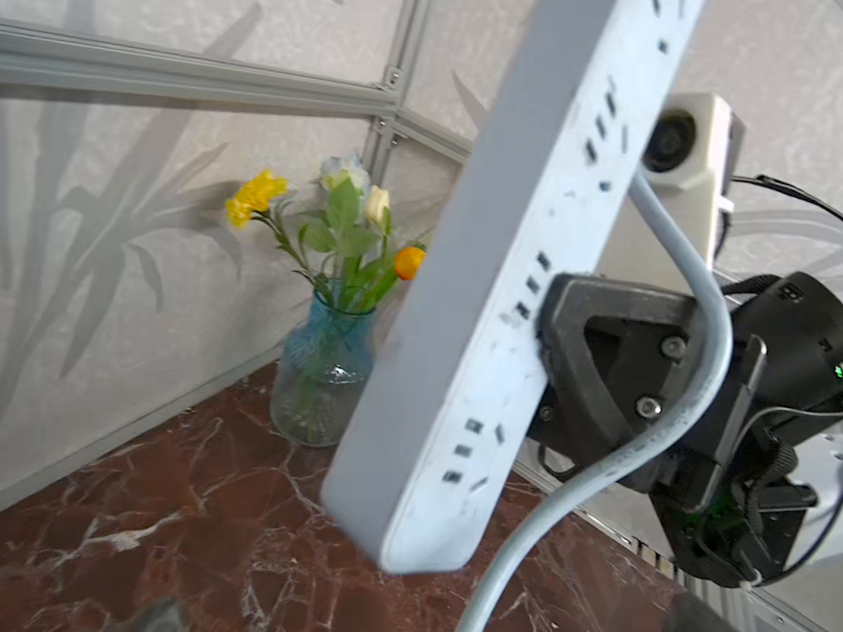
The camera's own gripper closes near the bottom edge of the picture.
Input: Estimate how much forward motion is left before the fingertips draw level with the power strip at pixel (457, 382). Report lengths in centimetres. Return JSON.
Output: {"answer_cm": 3.2}
Input: side-to-side offset of the power strip at pixel (457, 382) from fingertips
Report lengths in centimetres. Return JSON. Count right as positive.
Output: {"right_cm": 0.8}
